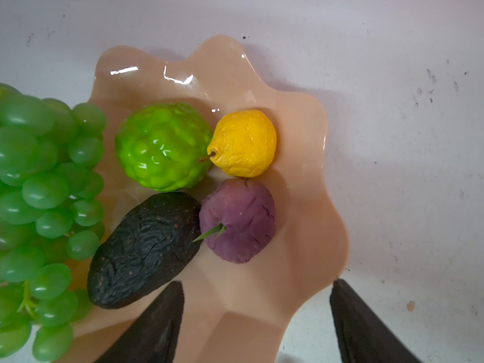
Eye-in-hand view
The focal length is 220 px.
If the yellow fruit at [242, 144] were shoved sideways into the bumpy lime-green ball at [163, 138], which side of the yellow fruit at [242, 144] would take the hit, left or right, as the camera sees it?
Left

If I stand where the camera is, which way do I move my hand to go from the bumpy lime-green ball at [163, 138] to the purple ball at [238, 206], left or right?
Right

